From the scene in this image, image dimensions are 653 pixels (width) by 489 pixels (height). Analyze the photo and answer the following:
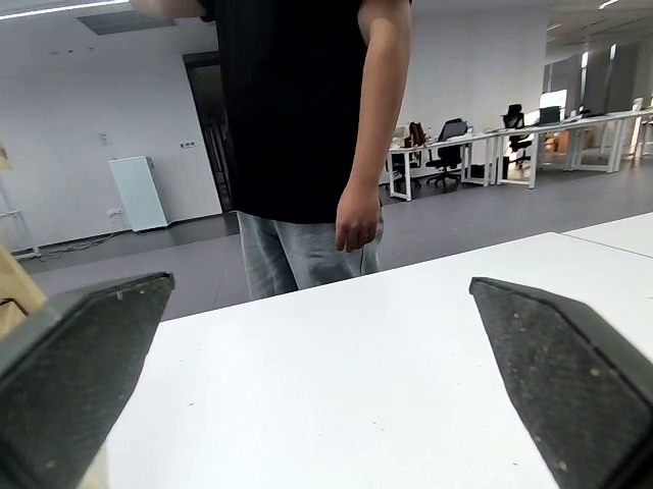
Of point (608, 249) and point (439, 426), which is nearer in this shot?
point (439, 426)

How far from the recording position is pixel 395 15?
0.50 metres

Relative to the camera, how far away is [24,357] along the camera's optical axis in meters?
0.05

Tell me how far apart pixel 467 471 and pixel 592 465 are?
154 mm

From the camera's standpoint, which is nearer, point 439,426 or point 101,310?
point 101,310

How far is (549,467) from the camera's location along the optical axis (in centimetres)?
6.6

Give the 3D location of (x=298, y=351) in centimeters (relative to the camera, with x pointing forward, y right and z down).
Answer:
(31.2, -2.7, 9.0)

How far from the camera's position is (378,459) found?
0.637 feet

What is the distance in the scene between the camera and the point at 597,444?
0.174 ft

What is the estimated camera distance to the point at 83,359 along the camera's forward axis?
6.2 cm

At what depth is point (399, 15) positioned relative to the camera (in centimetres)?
50.2

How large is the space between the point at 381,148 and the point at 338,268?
0.917 ft

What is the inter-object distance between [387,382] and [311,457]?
3.34 inches

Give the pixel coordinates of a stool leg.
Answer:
(13, 296)

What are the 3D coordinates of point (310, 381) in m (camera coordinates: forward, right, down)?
(0.270, -0.012, 0.104)

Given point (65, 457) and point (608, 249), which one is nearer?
point (65, 457)

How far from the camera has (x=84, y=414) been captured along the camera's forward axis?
0.204 feet

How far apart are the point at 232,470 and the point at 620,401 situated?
0.713ft
